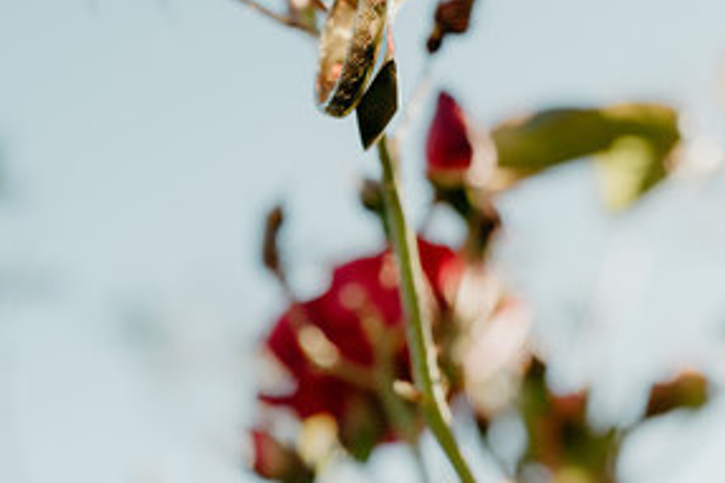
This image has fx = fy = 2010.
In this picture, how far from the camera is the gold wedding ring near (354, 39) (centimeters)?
The camera sees the gold wedding ring near (354, 39) at a depth of 25.3 cm.
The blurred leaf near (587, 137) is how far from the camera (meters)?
In camera coordinates, the blurred leaf near (587, 137) has a depth of 0.375 m.
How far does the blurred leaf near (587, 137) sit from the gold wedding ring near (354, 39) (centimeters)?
The distance separating the gold wedding ring near (354, 39) and the blurred leaf near (587, 137) is roughly 13.3 cm.
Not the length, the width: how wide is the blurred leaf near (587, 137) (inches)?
The blurred leaf near (587, 137) is roughly 0.7 in across.
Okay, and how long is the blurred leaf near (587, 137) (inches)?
Measured along its longest side, the blurred leaf near (587, 137) is about 1.3 in.
